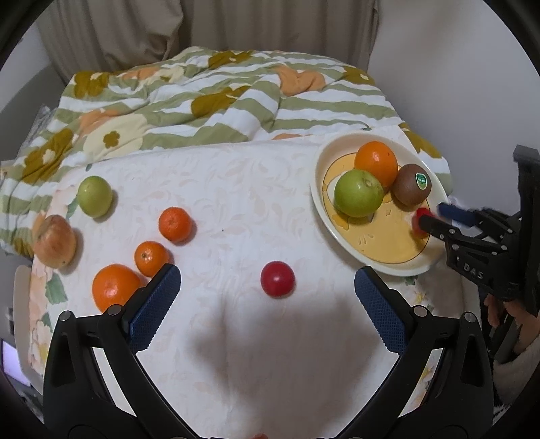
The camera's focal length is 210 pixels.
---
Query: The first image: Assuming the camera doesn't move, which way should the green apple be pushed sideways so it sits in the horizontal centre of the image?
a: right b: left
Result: b
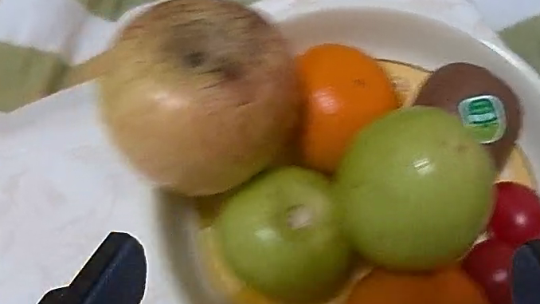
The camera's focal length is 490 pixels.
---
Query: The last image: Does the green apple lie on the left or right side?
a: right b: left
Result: a
